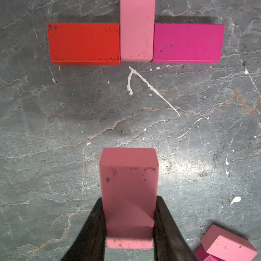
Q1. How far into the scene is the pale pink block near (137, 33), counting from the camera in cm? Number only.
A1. 12.4

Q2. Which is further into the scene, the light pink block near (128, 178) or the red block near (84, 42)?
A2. red block

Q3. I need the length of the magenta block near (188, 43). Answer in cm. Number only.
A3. 6.0

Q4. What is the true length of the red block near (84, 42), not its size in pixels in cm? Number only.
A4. 6.0

